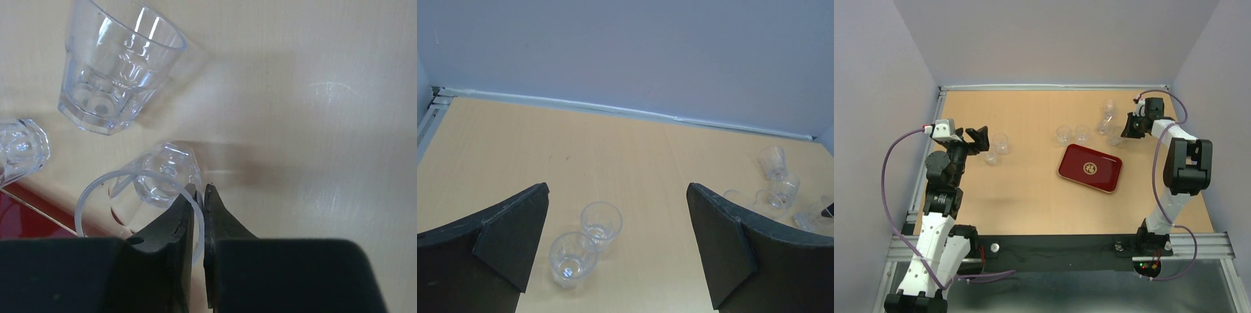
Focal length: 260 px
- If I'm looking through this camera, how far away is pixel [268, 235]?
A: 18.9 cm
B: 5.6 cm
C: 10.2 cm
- A: 18.9 cm
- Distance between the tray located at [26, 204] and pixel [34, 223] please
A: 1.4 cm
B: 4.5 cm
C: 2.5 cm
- C: 2.5 cm
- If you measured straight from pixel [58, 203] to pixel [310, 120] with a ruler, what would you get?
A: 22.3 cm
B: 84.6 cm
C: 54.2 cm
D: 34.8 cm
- A: 22.3 cm
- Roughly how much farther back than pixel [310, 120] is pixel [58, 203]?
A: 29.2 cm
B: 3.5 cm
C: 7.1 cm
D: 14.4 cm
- C: 7.1 cm
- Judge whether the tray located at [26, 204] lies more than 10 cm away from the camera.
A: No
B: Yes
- B: Yes
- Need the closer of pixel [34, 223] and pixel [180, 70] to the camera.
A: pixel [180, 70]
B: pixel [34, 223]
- A: pixel [180, 70]
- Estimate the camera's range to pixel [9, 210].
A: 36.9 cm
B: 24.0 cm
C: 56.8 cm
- B: 24.0 cm
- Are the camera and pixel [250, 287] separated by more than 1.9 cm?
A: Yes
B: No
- A: Yes
